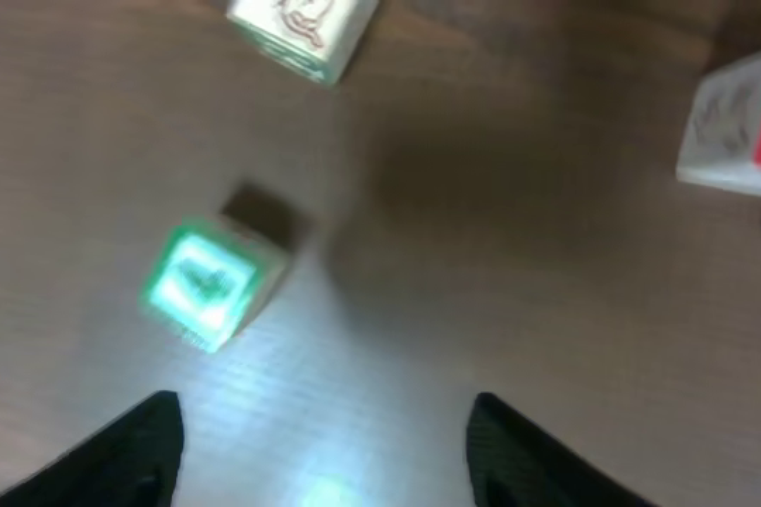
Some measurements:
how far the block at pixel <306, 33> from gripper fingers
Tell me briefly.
Around 9.5 centimetres, I'd say.
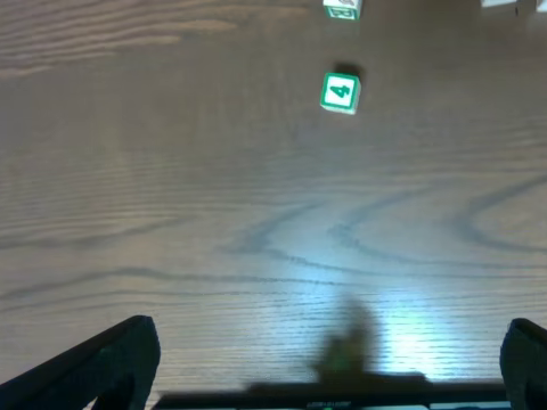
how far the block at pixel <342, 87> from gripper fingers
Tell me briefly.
Around 26.6 centimetres, I'd say.
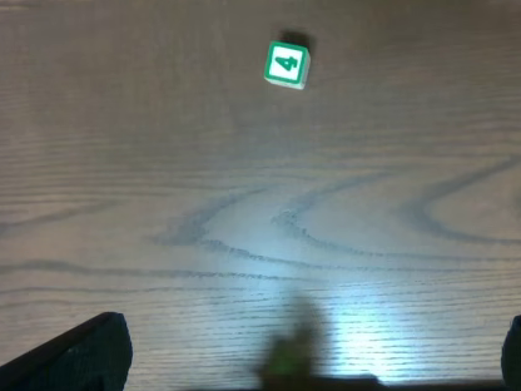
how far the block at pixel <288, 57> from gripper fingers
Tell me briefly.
Around 26.1 centimetres, I'd say.
